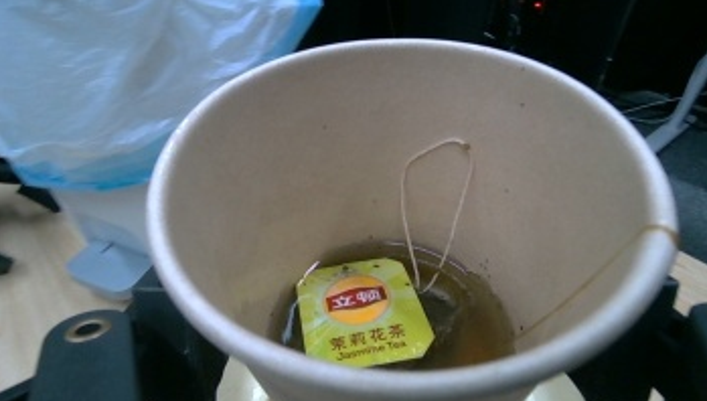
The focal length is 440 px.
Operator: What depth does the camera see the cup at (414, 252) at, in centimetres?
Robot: 14.1cm
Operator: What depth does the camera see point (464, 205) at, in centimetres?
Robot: 11.9cm
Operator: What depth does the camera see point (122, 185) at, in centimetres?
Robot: 26.3cm
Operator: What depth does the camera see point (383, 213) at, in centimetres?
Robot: 13.3cm
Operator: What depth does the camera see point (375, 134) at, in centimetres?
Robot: 11.0cm
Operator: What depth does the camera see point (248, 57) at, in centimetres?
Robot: 25.3cm
